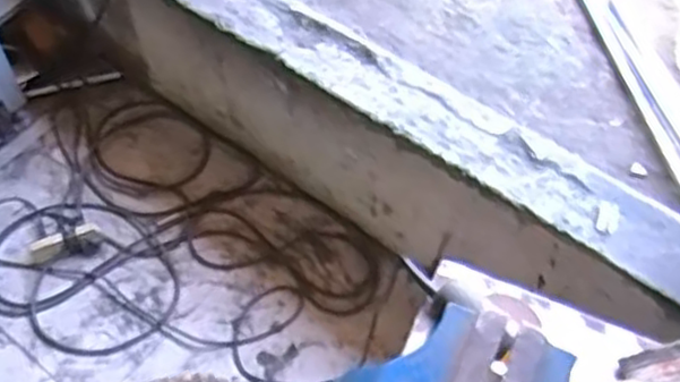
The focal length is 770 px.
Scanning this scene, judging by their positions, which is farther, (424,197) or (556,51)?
(556,51)

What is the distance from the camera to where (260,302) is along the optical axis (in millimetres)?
1489

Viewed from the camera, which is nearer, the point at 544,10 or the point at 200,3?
the point at 200,3

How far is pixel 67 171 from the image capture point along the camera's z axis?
1.642 meters

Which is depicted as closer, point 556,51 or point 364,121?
point 364,121

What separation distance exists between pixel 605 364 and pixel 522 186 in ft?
1.287

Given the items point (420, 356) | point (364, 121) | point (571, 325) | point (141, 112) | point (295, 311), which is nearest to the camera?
point (420, 356)

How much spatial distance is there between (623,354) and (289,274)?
2.549 ft

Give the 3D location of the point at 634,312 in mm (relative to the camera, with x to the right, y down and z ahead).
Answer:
(430, 177, 1140)

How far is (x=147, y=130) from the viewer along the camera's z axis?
168.3cm

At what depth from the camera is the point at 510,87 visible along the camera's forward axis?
56.97 inches

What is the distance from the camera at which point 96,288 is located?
1492 mm

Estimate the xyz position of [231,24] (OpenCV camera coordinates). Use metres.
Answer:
(-0.195, -0.298, 1.373)

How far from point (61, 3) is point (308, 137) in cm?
63.7

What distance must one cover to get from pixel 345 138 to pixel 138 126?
1.820ft

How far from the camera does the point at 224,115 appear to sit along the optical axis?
63.40 inches

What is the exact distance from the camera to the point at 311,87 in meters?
1.354

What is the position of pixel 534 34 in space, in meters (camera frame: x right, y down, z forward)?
(0.383, -0.307, 1.525)

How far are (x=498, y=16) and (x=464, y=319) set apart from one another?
3.438ft

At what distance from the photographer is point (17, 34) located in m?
1.712

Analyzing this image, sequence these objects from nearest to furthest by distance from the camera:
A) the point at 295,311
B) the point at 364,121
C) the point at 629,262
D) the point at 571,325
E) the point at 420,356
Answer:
the point at 420,356, the point at 571,325, the point at 629,262, the point at 364,121, the point at 295,311

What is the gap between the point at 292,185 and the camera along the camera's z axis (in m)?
1.622

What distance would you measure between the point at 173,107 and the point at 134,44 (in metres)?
0.168
